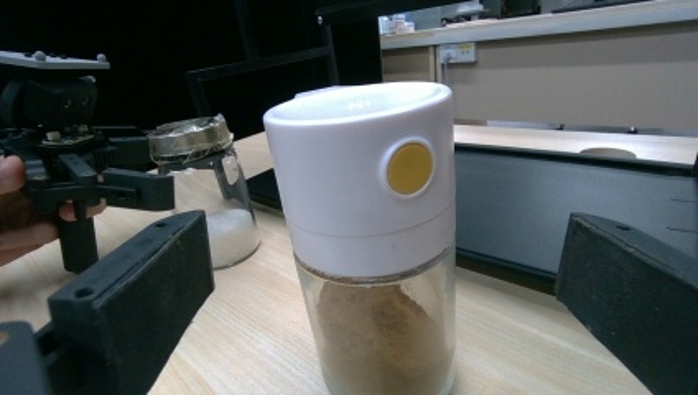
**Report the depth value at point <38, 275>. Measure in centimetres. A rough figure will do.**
Roughly 33 centimetres.

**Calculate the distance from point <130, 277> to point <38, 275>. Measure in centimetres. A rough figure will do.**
Roughly 37 centimetres.

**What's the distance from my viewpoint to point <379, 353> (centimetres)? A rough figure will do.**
Roughly 14 centimetres.

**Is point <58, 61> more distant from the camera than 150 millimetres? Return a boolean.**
True

